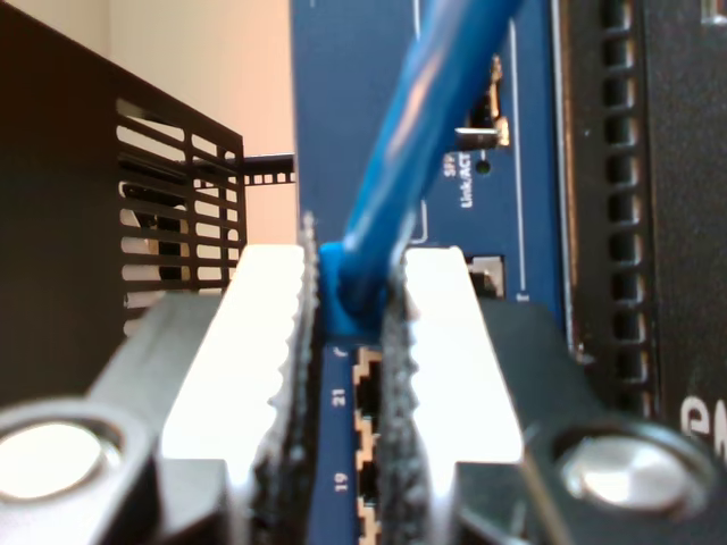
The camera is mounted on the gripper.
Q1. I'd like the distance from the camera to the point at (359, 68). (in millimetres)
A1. 124 mm

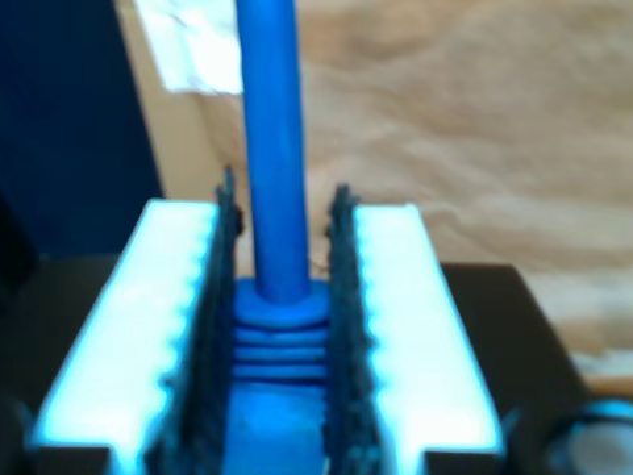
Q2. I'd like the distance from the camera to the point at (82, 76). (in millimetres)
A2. 481 mm

